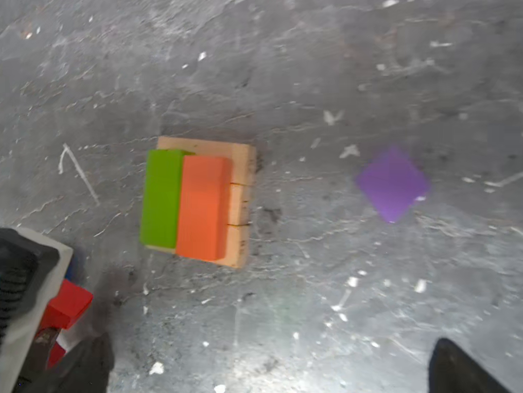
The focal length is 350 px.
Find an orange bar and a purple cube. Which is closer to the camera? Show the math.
Orange bar: pixel (202, 228), depth ≈ 21.3 cm
Purple cube: pixel (390, 181), depth ≈ 18.8 cm
Comparison: 18.8 < 21.3
Closer: purple cube
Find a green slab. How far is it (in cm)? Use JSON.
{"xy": [164, 162], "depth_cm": 23.1}
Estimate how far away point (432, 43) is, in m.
0.203
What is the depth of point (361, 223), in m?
0.206
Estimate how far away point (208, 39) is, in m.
0.265
